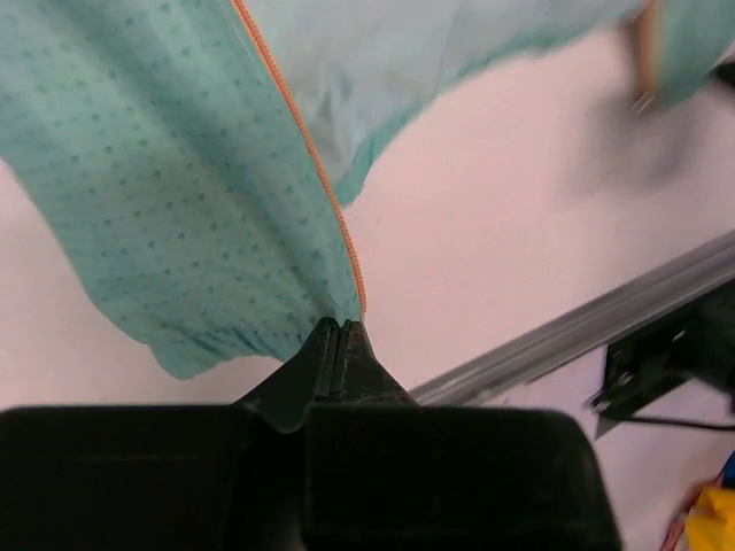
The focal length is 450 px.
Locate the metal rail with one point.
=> (574, 332)
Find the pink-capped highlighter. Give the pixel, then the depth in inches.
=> I can't answer that: there isn't a pink-capped highlighter in the photo.
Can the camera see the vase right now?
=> no
